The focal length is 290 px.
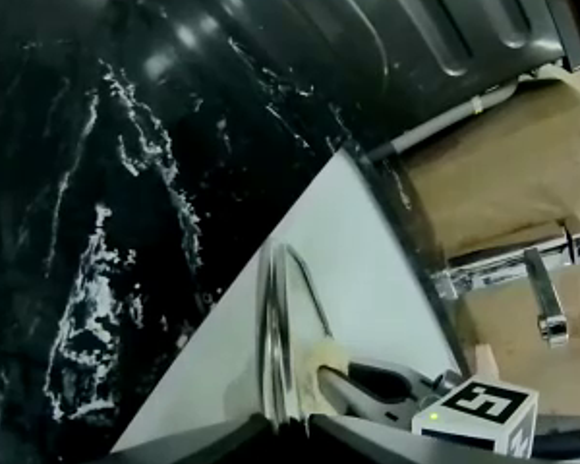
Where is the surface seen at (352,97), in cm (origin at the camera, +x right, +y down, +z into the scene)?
(6.1, -13.4, 27.9)

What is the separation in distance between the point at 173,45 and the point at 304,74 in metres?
0.117

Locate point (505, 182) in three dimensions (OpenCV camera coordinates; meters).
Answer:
(0.267, -0.069, 0.321)

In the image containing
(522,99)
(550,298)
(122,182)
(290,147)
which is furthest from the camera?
(522,99)

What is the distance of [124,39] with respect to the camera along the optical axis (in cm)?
9.5

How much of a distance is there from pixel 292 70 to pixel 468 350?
394 millimetres

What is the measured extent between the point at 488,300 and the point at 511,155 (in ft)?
0.678

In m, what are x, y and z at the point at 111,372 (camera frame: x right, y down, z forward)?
(-0.042, 0.032, 0.056)

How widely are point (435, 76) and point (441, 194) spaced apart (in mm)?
175

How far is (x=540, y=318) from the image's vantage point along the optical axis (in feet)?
0.670

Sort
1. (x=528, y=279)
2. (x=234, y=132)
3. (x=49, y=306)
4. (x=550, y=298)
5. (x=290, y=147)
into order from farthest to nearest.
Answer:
(x=528, y=279)
(x=550, y=298)
(x=290, y=147)
(x=234, y=132)
(x=49, y=306)

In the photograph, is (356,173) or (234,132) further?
(356,173)

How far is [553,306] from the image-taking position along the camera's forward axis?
19.9 cm

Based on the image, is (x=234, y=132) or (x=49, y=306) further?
(x=234, y=132)

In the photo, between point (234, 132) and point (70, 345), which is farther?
point (234, 132)

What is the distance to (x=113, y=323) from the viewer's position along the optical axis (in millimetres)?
61

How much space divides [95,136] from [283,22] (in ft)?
0.700

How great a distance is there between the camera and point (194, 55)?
0.122 meters

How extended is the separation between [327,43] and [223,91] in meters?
0.226

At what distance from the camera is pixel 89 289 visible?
0.060 m

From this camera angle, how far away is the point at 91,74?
80 mm

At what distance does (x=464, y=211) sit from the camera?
355 mm

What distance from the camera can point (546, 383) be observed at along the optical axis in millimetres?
371
